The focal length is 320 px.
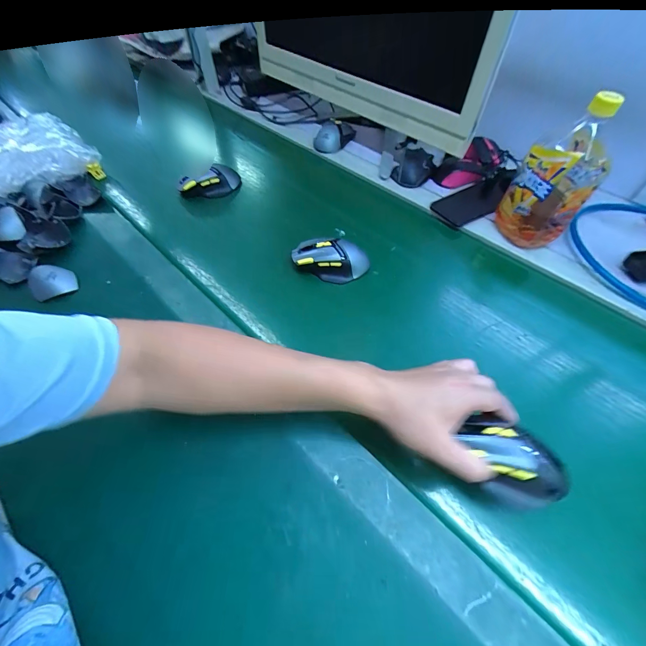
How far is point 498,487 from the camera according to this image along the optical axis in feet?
0.93

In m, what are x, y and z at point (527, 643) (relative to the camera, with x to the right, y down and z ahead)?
(0.166, 0.260, 0.257)

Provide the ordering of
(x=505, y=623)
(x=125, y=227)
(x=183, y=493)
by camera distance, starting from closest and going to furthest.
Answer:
1. (x=505, y=623)
2. (x=183, y=493)
3. (x=125, y=227)

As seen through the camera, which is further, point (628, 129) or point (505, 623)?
point (628, 129)

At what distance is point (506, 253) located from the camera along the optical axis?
1.644 feet

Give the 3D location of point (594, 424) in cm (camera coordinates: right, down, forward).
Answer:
(49.0, 18.4, 57.0)

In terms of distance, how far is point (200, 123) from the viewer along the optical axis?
1388mm

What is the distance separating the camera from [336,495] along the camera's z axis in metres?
0.32

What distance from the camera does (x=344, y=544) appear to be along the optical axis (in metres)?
0.29

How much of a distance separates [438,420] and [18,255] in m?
0.66

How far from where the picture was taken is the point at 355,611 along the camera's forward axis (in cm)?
26.6

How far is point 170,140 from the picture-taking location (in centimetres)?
170.2

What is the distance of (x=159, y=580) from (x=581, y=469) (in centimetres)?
70.0

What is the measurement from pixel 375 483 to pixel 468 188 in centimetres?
54.2

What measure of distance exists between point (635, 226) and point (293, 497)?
27.51 inches

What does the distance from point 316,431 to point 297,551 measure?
11.0 centimetres

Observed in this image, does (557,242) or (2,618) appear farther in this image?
(557,242)

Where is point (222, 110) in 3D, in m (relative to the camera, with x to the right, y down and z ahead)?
(-0.313, -0.661, 0.986)

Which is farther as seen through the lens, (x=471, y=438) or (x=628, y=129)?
(x=628, y=129)

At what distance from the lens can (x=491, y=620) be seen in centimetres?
26.4

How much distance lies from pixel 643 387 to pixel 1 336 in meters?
0.79

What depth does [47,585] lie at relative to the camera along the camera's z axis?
265mm

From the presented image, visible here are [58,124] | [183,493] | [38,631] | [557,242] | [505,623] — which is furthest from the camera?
[58,124]
